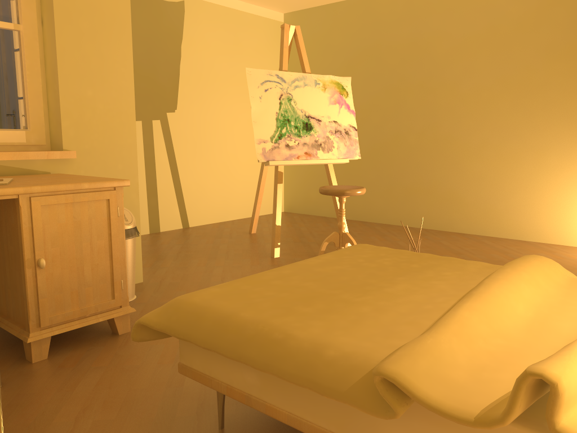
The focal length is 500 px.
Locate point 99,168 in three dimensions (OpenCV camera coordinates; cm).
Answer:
(-110, -28, 289)

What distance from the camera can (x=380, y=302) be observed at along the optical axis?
147cm

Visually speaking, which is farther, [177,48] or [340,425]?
[177,48]

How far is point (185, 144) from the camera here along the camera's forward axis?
5.08 meters

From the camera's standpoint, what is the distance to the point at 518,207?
4.52 meters

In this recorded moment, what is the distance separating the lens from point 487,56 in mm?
4540

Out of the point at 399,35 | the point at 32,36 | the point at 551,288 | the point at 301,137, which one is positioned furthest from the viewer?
the point at 399,35

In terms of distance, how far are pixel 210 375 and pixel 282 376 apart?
0.38m

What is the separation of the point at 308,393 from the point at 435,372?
363 mm

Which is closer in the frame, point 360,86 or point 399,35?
point 399,35

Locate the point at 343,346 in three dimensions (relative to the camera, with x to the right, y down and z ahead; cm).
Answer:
(13, 30, 116)

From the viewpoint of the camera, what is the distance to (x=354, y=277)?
1.74 meters

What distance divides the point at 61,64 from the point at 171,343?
160cm

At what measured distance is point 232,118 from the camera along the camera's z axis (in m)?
5.53

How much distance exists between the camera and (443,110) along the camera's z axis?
486cm

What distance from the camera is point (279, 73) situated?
394 centimetres

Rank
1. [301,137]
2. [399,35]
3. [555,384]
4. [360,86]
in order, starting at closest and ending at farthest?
[555,384], [301,137], [399,35], [360,86]

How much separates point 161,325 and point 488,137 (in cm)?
400

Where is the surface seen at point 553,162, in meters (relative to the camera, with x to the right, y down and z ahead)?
(2.27, -0.47, 4.29)

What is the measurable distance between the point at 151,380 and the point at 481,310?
125 cm

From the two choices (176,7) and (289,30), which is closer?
(289,30)

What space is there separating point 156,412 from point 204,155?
3.86 meters

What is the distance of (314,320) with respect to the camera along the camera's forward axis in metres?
1.32
